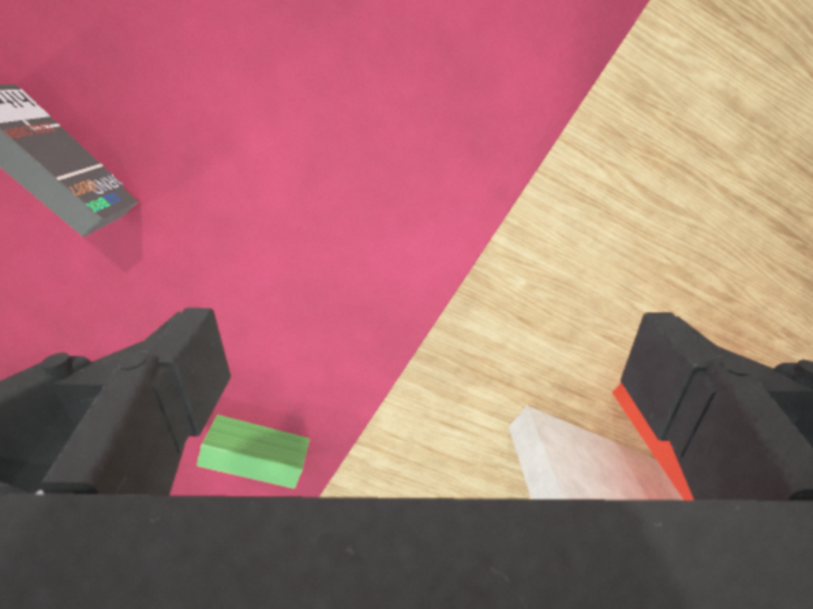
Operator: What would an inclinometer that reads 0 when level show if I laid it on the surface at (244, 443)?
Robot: 90°
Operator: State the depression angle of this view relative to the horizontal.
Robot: 60°
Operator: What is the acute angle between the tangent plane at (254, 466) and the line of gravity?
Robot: 89°
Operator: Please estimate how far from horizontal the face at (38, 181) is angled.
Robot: 0°
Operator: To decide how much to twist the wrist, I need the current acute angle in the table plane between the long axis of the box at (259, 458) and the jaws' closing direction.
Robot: 21°
